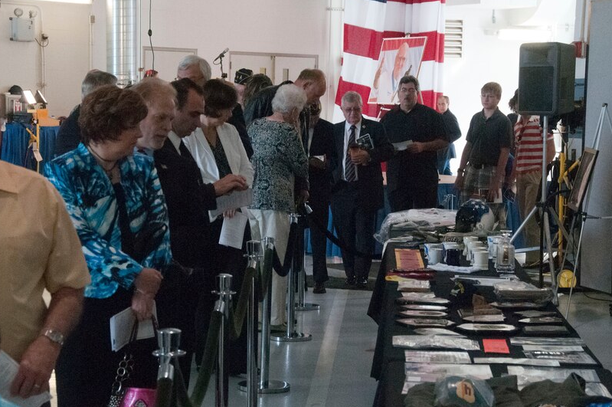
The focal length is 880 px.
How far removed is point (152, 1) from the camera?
1159 centimetres

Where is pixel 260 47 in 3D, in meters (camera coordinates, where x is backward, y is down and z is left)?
(-11.96, -2.12, 0.62)

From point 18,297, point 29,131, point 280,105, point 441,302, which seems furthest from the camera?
point 29,131

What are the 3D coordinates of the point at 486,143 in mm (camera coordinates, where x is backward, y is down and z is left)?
(-7711, -522, -1572)

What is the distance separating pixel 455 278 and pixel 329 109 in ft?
28.3

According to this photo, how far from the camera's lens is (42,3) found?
1287cm

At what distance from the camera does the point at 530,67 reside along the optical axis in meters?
6.72

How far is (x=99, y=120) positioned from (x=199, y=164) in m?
1.64

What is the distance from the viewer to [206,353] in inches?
97.4

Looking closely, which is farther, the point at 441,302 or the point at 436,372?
the point at 441,302

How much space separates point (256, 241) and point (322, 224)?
2.49 m

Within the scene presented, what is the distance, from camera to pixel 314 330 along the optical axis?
221 inches

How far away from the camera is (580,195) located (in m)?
5.90

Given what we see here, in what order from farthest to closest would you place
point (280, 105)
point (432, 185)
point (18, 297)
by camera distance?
point (432, 185) → point (280, 105) → point (18, 297)

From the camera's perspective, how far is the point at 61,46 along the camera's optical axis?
1300cm

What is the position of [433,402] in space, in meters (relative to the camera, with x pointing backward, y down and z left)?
(-2.00, 0.45, -0.29)

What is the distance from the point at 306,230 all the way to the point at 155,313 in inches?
219

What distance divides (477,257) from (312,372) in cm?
115

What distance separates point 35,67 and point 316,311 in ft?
27.0

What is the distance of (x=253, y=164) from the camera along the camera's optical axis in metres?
5.10

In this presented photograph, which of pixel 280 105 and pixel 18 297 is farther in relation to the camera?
pixel 280 105

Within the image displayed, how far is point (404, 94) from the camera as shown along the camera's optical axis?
7059 millimetres

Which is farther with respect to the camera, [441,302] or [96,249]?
[441,302]
